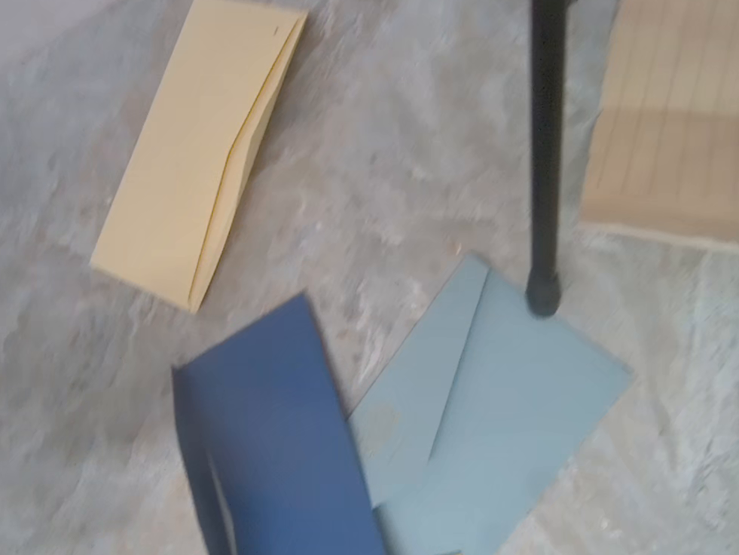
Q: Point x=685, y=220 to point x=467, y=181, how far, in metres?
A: About 0.125 metres, straight-line.
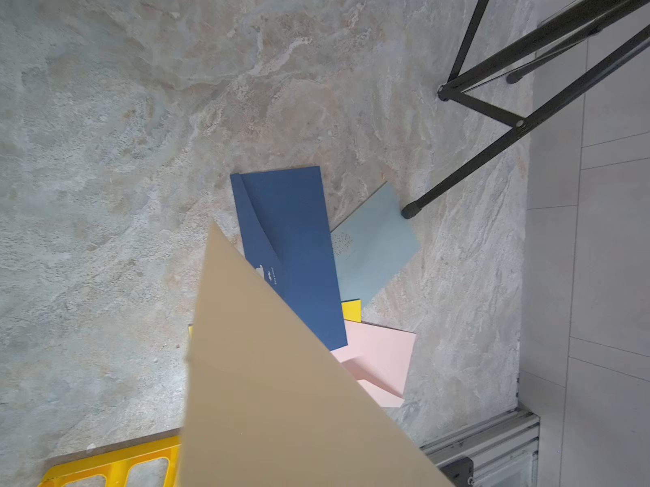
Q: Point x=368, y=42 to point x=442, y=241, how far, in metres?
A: About 0.285 metres, straight-line.
